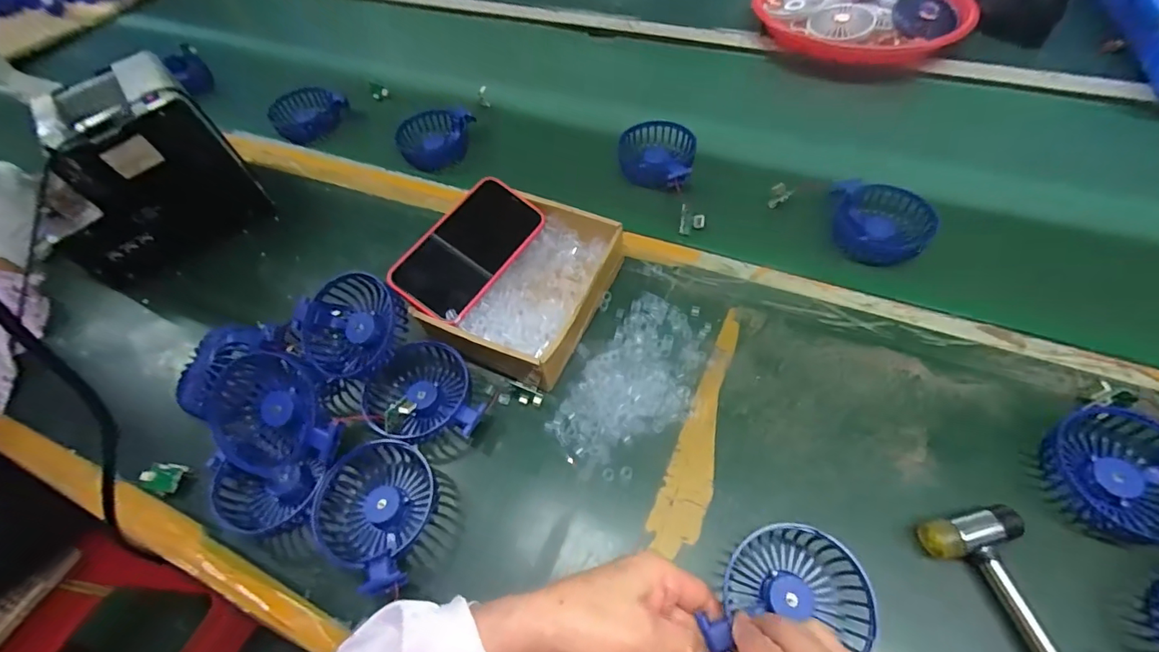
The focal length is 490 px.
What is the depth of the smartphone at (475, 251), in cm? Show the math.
Opposite edges: (516, 192), (414, 307)
True size parallel to the image plane: about 14.6 cm
Size in pixels = sqrt((516 - 414)^2 + (307 - 192)^2) = 154 px
Depth = focal length * true size / size in pixels = 490 * 14.6 / 154 = 46.5 cm
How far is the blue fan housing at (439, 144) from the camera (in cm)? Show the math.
Opposite edges: (394, 139), (468, 139)
True size parallel to the image plane: about 9.8 cm
Size in pixels = 468 - 394 = 74 px
Depth = focal length * true size / size in pixels = 490 * 9.8 / 74 = 64.9 cm
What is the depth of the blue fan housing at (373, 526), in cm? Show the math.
Opposite edges: (373, 440), (373, 595)
True size parallel to the image plane: about 12.3 cm
Size in pixels = 595 - 440 = 155 px
Depth = focal length * true size / size in pixels = 490 * 12.3 / 155 = 38.9 cm
